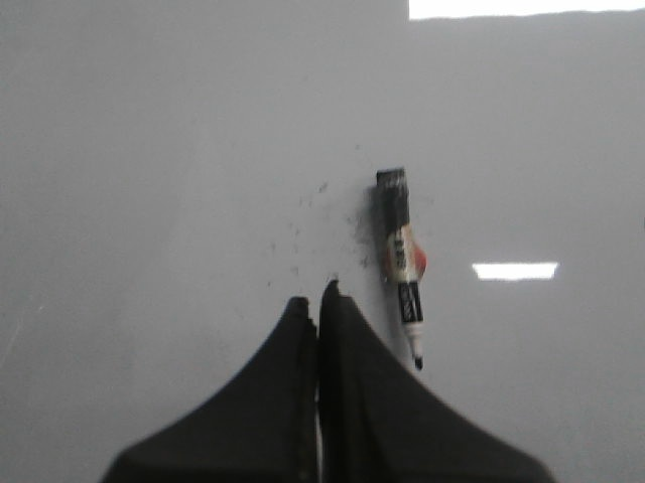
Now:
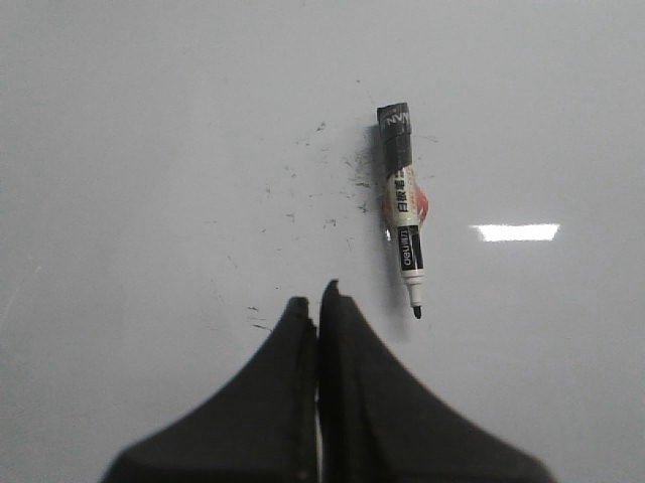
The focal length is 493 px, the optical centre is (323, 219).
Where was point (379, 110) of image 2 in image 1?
[378, 174]
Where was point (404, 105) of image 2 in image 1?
[402, 170]
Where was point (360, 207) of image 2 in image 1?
[361, 262]
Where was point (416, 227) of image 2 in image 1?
[415, 283]
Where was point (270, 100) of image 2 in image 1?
[276, 161]
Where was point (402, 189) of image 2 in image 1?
[401, 248]
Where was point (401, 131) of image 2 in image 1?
[399, 195]
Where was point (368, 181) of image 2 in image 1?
[368, 238]
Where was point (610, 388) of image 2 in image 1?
[606, 439]
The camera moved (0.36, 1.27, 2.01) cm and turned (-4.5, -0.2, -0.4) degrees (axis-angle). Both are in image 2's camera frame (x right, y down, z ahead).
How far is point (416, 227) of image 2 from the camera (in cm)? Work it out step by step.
Same point in image 1: (415, 283)
Lens distortion: small
Corrected for the turn = (415, 283) rotated by (4.5, 0.2, 0.4) degrees = (416, 245)
Parallax in y = 245 - 227 = 18 px
Pixels from centre = 245 - 219 = 26 px
Depth = (focal length × move down - pixels from centre × move ahead) / parallax = (493 × 1.27 - 26 × 2.01) / 18 = (626.11 - 52.26) / 18 = 573.85 / 18 = 31.9 cm
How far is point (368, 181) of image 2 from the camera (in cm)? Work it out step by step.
Same point in image 1: (368, 238)
Lens distortion: small
Corrected for the turn = (368, 238) rotated by (4.5, 0.2, 0.4) degrees = (370, 200)
Parallax in y = 200 - 181 = 19 px
Pixels from centre = 200 - 219 = -19 px
Depth = (focal length × move down - pixels from centre × move ahead) / parallax = (493 × 1.27 - (-19) × 2.01) / 19 = (626.11 - (-38.19)) / 19 = 664.3 / 19 = 35.0 cm
